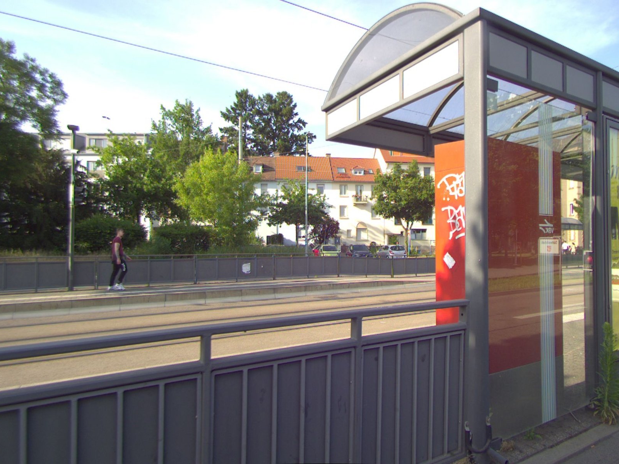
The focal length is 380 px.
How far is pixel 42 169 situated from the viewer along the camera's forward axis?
24.2 meters

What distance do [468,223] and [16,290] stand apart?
12.3 meters

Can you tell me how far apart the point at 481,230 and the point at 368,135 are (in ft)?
6.29

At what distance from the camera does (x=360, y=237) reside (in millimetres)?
54142

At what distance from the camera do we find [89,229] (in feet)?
70.8

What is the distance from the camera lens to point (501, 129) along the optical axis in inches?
135

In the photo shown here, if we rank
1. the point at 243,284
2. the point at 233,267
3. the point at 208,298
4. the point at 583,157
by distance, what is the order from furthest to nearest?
1. the point at 233,267
2. the point at 243,284
3. the point at 208,298
4. the point at 583,157

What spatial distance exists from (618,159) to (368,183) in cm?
5212

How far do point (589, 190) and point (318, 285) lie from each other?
31.4 ft

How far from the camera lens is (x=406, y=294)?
1137 centimetres

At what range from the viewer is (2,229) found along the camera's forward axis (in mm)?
21156

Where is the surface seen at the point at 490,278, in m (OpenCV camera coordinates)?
(1.21, 0.30, 2.48)

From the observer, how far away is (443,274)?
107 inches

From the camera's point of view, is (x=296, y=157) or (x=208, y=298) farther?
(x=296, y=157)

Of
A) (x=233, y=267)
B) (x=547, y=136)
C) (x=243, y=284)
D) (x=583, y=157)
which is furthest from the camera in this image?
(x=233, y=267)

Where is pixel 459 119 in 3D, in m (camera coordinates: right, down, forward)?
(0.90, -0.65, 2.26)

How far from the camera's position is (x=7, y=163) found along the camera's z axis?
66.7 ft

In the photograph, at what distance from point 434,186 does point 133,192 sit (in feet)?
92.0

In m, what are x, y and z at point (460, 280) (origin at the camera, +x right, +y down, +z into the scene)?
(0.95, 0.29, 2.34)

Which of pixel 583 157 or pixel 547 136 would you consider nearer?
pixel 547 136

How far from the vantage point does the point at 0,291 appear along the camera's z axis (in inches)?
414

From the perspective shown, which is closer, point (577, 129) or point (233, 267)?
point (577, 129)

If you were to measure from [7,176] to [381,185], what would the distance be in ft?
115
